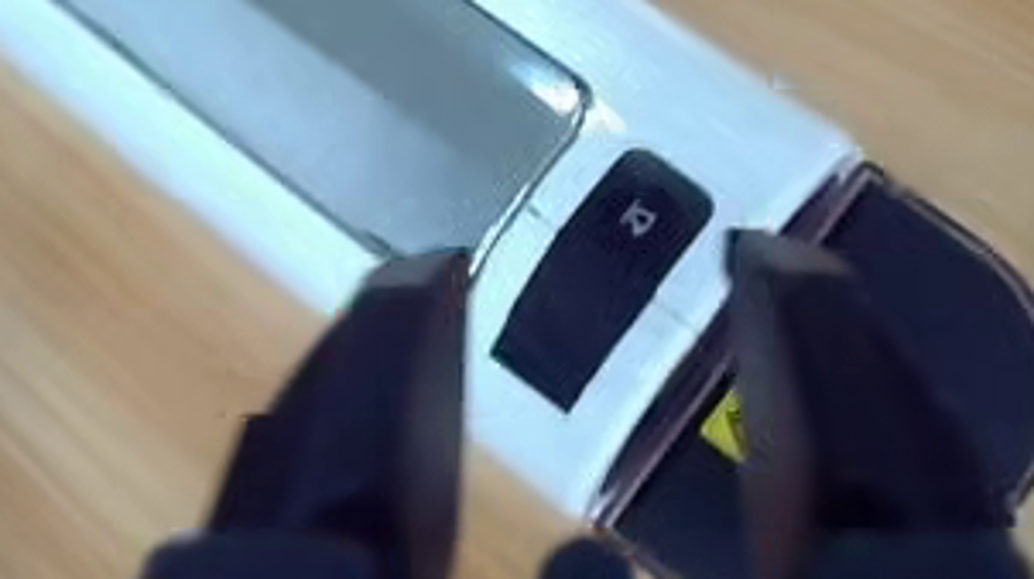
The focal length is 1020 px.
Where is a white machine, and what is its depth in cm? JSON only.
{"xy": [306, 29], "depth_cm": 19.8}
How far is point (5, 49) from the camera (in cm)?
23.8
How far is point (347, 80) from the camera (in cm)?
19.6
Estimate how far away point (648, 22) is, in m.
0.203
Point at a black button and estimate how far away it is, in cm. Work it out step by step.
Pixel: (641, 217)
Edge pixels: (521, 379), (674, 172)
Apparent size = √((674 − 521)² + (379 − 172)²) = 257 px
Actual size ≈ 4.7 cm
Depth = focal length × actual size ÷ apparent size = 1020 × 4.7 ÷ 257 = 18.7 cm
